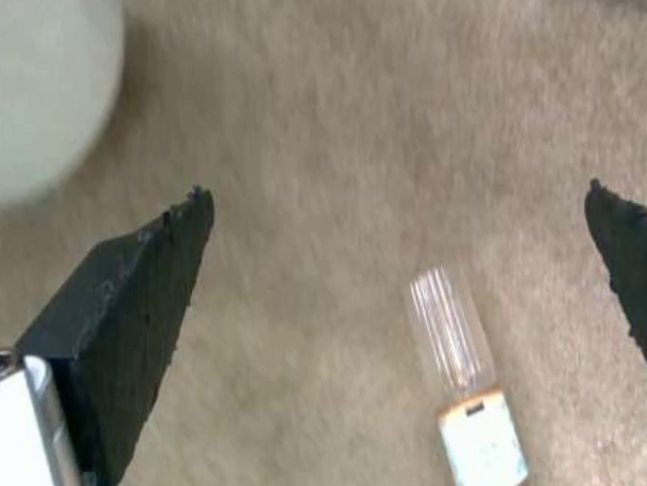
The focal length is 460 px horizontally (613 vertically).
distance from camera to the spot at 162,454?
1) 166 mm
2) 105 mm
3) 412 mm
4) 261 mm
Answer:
3
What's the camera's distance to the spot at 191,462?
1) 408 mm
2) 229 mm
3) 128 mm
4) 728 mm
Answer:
1
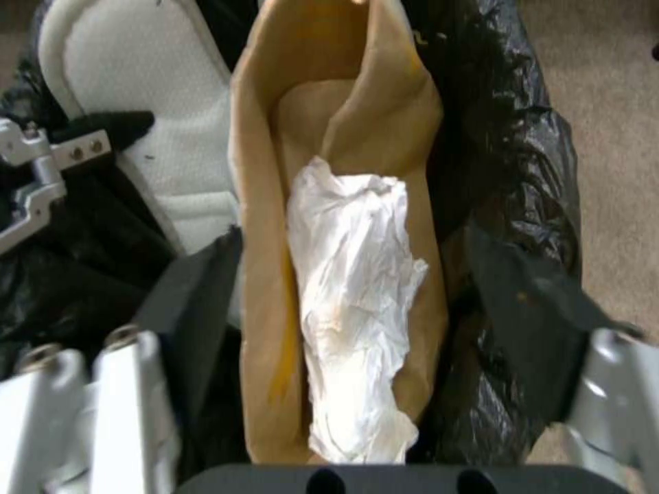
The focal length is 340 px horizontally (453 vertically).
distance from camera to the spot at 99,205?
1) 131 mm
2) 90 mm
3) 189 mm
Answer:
3
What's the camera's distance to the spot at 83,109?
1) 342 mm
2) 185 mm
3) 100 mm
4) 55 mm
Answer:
2
